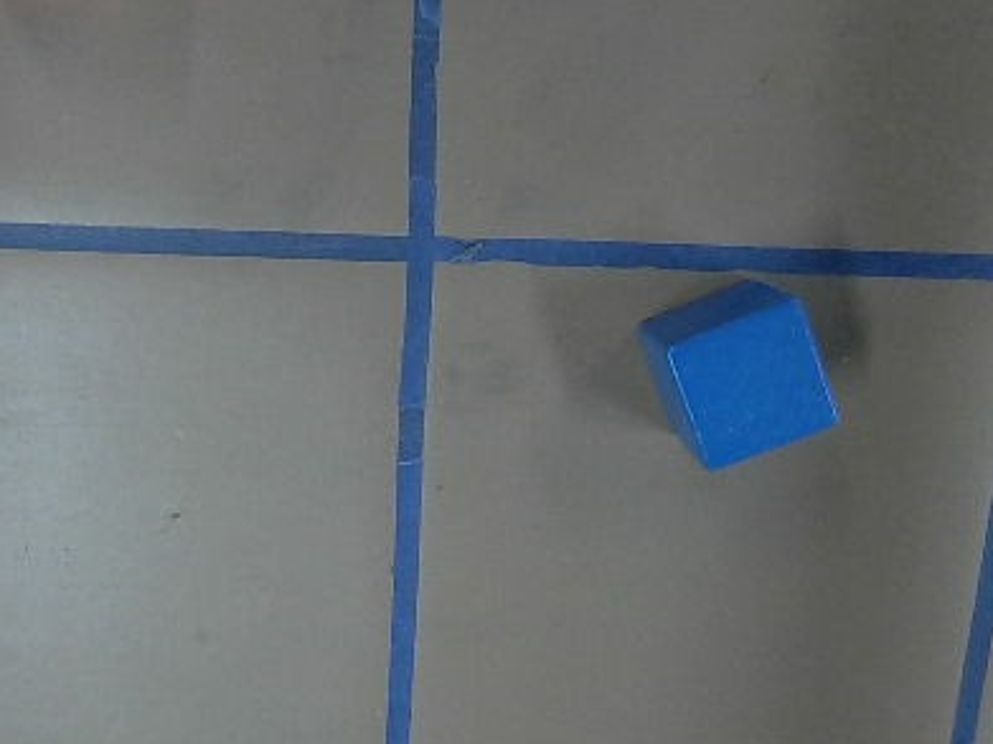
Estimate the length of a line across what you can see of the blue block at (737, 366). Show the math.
Physical span ~ 6.1 cm
Endpoints: (711, 296), (768, 448)
Span in the image = sqrt((768 - 711)**2 + (448 - 296)**2) = 162 px
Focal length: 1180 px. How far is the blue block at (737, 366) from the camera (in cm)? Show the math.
Distance from the camera = focal length * physical span / span in the image = 1180 * 6.1 / 162 = 44.4 cm
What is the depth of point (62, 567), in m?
0.477
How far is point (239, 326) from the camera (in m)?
0.454
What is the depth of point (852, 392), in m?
0.460
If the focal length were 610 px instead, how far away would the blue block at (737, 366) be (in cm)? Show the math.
Distance from the camera = focal length * physical span / span in the image = 610 * 6.1 / 162 = 23.0 cm
